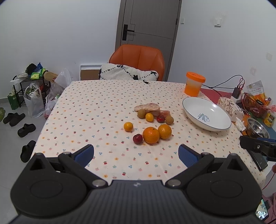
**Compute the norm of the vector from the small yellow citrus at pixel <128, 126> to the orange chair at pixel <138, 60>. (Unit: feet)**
around 2.9 ft

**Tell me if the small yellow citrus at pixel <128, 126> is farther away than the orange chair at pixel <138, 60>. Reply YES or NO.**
NO

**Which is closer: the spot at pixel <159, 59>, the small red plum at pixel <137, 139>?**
the small red plum at pixel <137, 139>

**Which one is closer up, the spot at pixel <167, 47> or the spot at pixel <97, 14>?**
the spot at pixel <97, 14>

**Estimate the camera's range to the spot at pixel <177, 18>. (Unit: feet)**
around 4.8 ft

